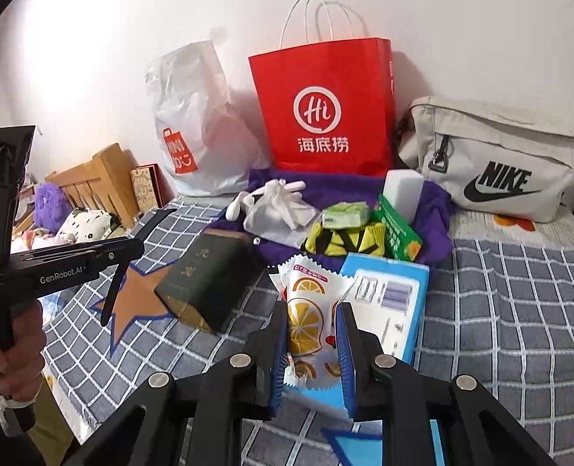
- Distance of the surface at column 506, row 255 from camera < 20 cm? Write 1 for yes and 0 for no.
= 0
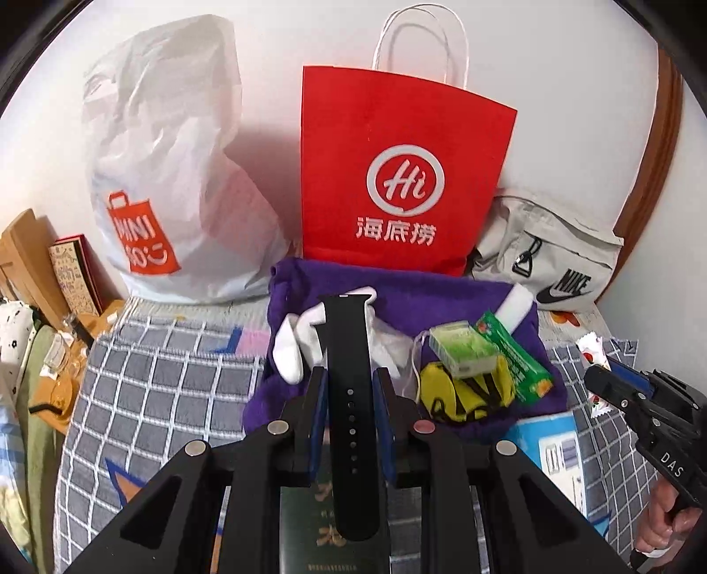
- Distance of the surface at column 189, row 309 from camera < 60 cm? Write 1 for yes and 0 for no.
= 1
